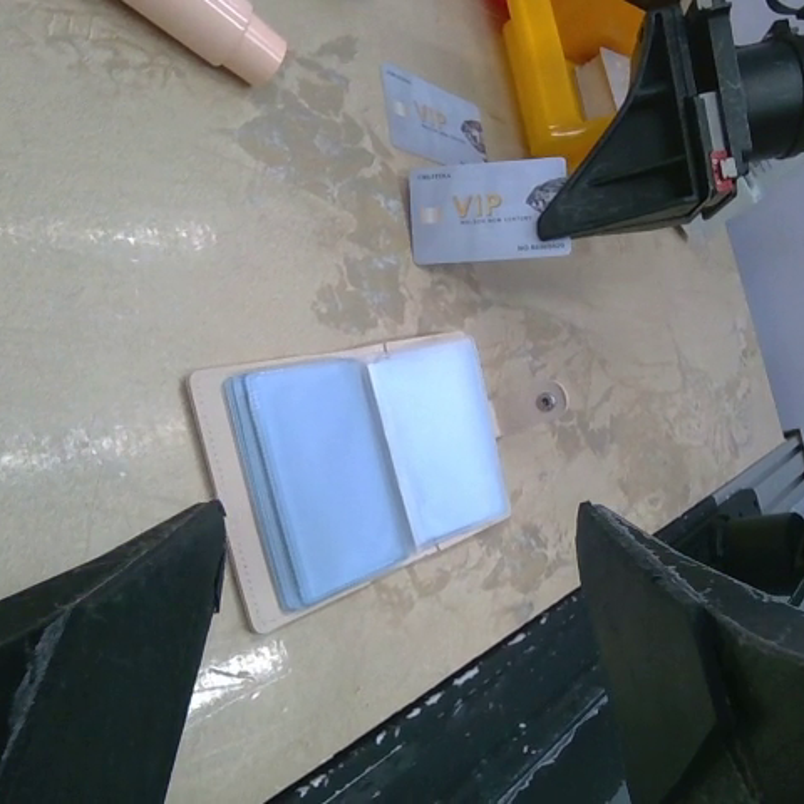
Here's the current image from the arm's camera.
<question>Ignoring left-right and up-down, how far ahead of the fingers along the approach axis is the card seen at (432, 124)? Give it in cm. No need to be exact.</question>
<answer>31 cm</answer>
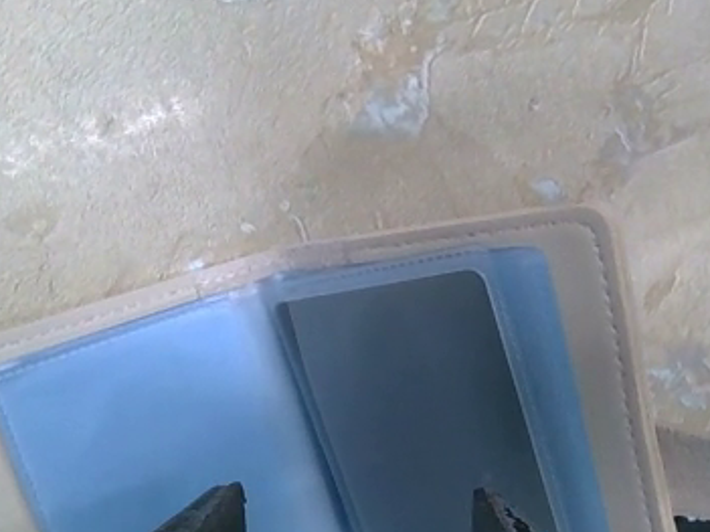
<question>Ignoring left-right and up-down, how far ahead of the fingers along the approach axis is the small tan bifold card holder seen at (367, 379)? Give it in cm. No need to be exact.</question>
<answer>3 cm</answer>
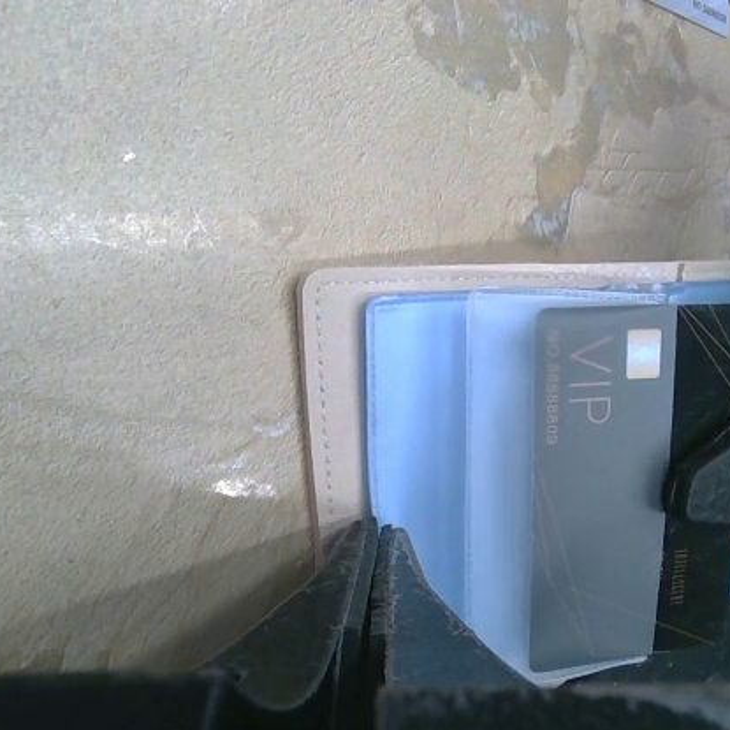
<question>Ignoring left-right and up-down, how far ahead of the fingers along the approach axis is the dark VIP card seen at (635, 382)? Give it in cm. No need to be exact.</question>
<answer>3 cm</answer>
